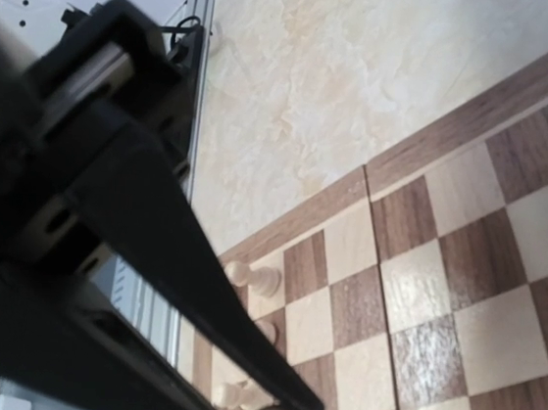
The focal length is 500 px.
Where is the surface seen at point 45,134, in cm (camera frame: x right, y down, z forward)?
(-4.8, -1.5, 9.9)

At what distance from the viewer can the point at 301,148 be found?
0.328 metres

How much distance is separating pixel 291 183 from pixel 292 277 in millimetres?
90

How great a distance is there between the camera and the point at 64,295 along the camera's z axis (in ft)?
0.352

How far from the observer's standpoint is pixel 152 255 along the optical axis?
98 millimetres

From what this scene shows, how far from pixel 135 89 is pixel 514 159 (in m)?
0.135

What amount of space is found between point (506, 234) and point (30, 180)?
14.9 centimetres

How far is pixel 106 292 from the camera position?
0.496m

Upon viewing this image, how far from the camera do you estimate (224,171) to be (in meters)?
0.400

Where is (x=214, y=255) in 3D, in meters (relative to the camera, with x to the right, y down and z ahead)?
(-0.013, 0.011, 0.104)

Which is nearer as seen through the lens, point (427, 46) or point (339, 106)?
point (427, 46)

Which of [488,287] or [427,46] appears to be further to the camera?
[427,46]

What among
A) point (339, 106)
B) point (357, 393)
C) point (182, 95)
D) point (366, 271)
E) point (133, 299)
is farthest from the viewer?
point (133, 299)

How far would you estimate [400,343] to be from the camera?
183 mm

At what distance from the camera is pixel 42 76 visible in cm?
10.1

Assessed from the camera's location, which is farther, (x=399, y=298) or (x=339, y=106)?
(x=339, y=106)

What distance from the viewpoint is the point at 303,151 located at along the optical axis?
0.324 meters

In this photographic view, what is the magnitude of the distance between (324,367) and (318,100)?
188mm

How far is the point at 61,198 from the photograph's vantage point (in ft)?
0.316

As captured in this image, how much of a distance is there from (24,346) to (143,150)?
0.046 meters

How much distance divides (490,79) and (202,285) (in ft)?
0.617

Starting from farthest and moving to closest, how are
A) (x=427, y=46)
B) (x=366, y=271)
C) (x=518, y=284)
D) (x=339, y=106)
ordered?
(x=339, y=106), (x=427, y=46), (x=366, y=271), (x=518, y=284)

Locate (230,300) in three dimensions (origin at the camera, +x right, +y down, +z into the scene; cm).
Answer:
(-0.9, 2.0, 10.5)
